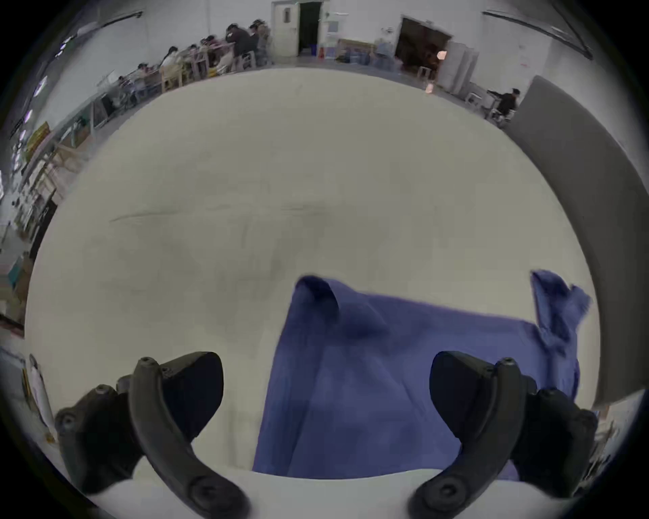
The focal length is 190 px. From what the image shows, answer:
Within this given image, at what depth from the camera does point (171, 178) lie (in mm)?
179

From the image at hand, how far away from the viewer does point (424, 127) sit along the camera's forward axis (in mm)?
287

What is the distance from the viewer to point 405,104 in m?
0.346

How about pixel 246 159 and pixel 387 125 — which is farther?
pixel 387 125

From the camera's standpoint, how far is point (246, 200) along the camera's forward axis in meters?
0.168

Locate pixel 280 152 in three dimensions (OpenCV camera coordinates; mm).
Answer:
(-53, -129, 204)

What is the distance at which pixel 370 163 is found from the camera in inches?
8.14

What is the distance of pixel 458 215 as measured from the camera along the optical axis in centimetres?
18.6

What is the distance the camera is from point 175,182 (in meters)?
0.176

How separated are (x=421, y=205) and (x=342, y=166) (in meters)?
0.097

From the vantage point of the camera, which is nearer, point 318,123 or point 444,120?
point 318,123

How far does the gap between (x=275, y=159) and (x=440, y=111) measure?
530mm

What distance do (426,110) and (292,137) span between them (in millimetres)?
400

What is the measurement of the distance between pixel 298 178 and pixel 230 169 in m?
0.082

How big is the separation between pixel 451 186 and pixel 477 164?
0.153 m

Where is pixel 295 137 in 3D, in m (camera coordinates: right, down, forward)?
(-0.038, -0.164, 0.222)

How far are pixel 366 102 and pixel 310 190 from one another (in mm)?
311

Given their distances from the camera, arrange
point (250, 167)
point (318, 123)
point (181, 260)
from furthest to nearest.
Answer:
1. point (318, 123)
2. point (250, 167)
3. point (181, 260)

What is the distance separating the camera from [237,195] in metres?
0.170

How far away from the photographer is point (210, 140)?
216mm

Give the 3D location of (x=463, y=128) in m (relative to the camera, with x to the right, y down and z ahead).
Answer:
(0.368, -0.349, 0.343)

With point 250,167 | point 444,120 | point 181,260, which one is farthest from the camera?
point 444,120
